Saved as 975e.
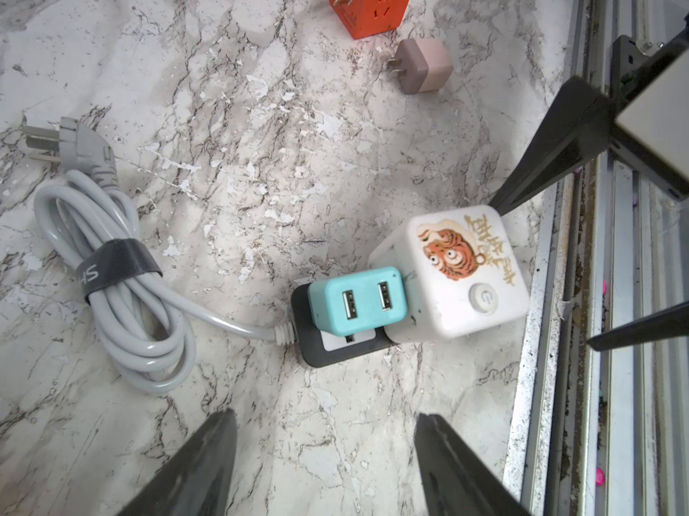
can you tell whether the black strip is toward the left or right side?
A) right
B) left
B)
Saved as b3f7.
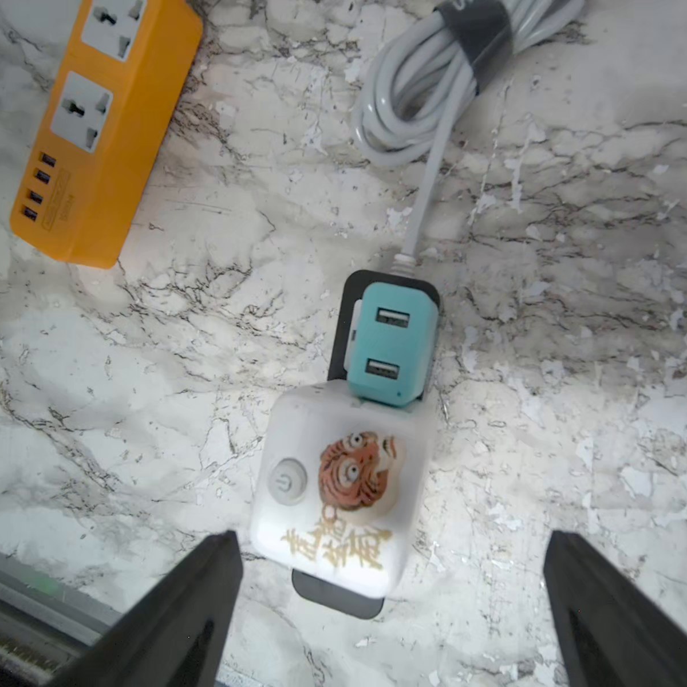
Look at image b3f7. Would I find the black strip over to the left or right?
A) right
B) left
A)
